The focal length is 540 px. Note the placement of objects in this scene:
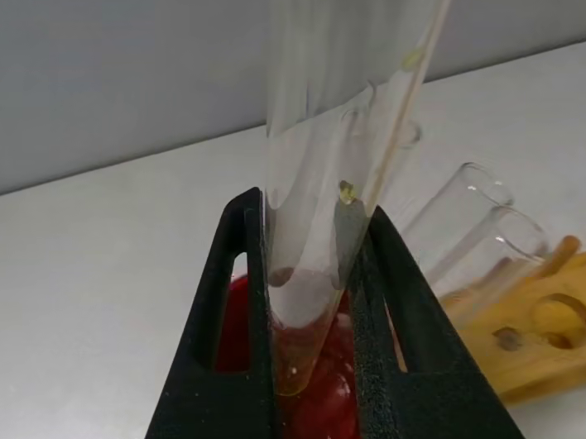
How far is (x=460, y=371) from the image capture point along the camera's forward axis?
3.20 inches

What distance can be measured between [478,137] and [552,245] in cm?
8.6

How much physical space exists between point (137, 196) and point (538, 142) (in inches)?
10.47

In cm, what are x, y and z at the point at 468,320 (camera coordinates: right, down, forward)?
(6.7, 3.9, 20.9)

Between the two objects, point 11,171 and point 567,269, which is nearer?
point 567,269

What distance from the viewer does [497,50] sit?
0.386 m

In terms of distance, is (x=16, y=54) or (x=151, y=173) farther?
(x=151, y=173)

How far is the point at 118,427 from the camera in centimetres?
27.5

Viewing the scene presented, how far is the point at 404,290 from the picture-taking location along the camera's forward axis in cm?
10.0

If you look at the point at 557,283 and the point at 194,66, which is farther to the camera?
the point at 194,66

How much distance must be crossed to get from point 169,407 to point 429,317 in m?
0.046

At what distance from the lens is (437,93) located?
38.5cm

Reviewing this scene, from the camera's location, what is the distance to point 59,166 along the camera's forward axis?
0.348m

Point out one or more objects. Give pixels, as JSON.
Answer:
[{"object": "dark red cup", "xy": [327, 421]}]

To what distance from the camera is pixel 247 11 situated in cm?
29.4

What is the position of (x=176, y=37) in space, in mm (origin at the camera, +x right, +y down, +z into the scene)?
(-65, -101, 294)

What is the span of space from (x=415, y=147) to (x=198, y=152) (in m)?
0.146

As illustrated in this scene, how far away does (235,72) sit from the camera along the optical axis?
328 mm
